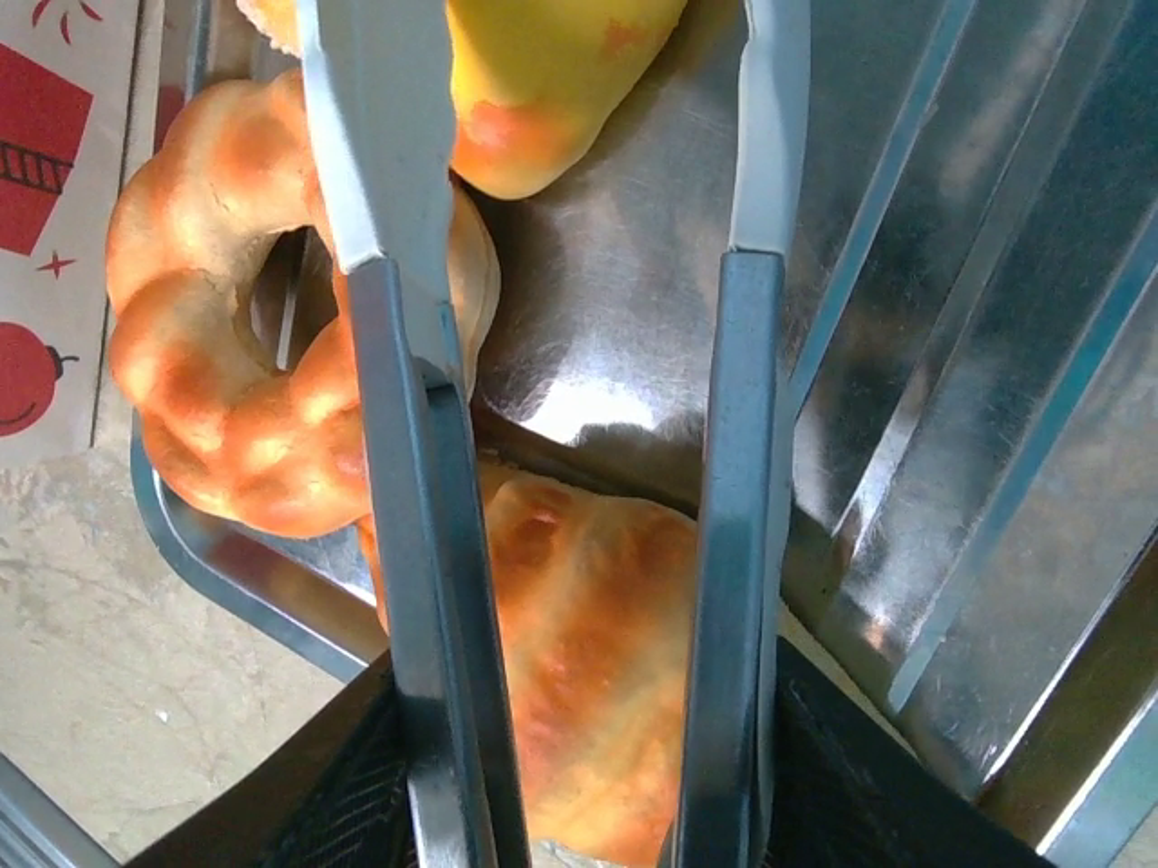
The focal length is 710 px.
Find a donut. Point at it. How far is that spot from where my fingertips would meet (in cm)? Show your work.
Where the fingertips would meet: pixel (590, 671), depth ≈ 9.6 cm
Donut: pixel (256, 442), depth ≈ 15.4 cm
Ahead = object depth − fingertip depth = 15.4 − 9.6 = 5.8 cm
Right of the fingertips ≈ -7.2 cm
Down from the fingertips ≈ -3.0 cm
Total distance = √(ahead² + right² + down²) = √(5.8² + (-7.2)² + (-3.0)²) = 9.7 cm
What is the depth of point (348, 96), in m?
0.084
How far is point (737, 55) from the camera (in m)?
0.135
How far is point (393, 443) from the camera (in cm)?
8.1
